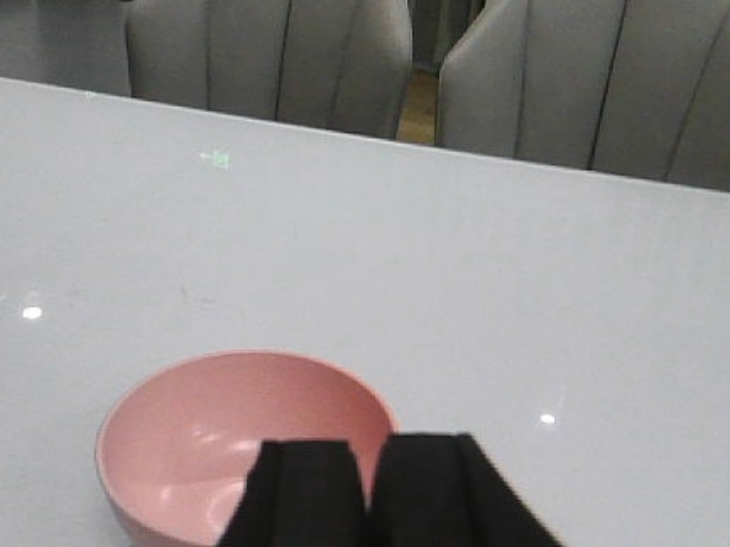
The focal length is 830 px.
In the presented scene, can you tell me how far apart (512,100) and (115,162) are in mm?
678

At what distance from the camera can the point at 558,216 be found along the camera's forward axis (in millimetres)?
759

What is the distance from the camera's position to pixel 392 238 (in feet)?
2.282

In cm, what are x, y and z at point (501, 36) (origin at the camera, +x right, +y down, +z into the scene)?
(20.0, -35.0, 123.4)

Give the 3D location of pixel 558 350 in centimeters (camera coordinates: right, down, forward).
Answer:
(13.0, 5.2, 56.2)

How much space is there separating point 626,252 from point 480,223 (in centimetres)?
12.3

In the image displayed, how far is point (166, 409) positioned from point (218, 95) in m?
1.109

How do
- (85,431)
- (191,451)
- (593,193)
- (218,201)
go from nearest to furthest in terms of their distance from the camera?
(191,451), (85,431), (218,201), (593,193)

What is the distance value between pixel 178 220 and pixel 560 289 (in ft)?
1.037

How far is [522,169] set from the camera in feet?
2.806

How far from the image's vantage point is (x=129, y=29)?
1.346m

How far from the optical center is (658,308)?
62.4 cm

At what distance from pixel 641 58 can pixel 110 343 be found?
980 millimetres

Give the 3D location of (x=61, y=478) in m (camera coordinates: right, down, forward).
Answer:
(-0.153, 0.104, 0.420)

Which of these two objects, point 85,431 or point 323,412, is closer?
point 323,412

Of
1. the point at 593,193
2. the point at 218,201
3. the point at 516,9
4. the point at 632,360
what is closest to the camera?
the point at 632,360

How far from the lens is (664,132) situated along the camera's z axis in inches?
48.63

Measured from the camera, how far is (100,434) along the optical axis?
366mm

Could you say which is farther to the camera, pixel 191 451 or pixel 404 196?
pixel 404 196

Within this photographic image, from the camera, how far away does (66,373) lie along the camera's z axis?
49.7cm

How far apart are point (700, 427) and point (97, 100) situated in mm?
741

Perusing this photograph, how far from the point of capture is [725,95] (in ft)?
3.805

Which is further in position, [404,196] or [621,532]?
[404,196]
